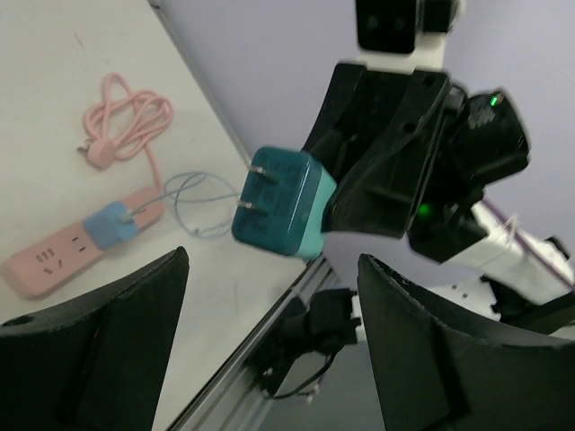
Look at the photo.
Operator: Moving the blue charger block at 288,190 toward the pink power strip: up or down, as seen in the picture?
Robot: down
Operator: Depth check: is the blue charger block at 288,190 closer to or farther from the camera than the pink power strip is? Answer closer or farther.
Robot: closer
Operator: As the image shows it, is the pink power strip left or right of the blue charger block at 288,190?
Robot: left
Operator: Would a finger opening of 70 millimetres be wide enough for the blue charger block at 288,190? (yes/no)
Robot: yes
